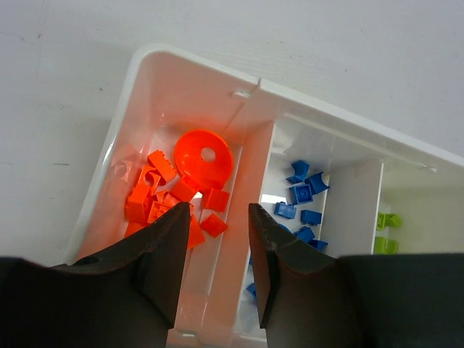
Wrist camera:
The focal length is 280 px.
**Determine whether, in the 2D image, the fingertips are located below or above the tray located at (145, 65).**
In the 2D image, the fingertips are below the tray located at (145, 65).

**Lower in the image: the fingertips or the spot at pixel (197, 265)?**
In the image, the spot at pixel (197, 265) appears lower than the fingertips.

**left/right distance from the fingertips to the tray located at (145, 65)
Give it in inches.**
About 1.5in left, I think.

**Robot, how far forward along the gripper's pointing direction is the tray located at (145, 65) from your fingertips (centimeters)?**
5.4cm more.

